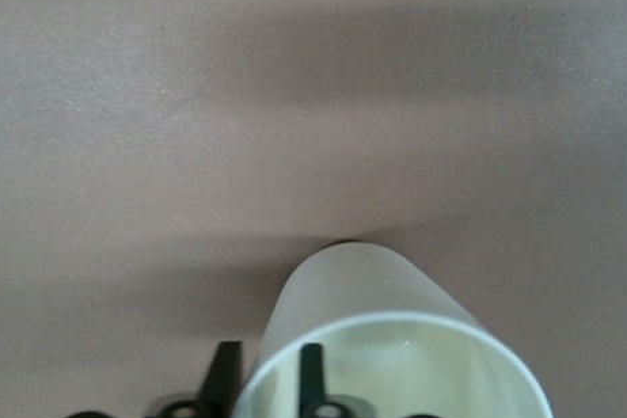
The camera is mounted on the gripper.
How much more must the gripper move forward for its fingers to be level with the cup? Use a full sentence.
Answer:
The gripper's remaining advance to be level with the cup is 1.4 inches.
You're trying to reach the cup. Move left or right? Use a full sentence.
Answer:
To grasp the cup, the jaws have to slide right.
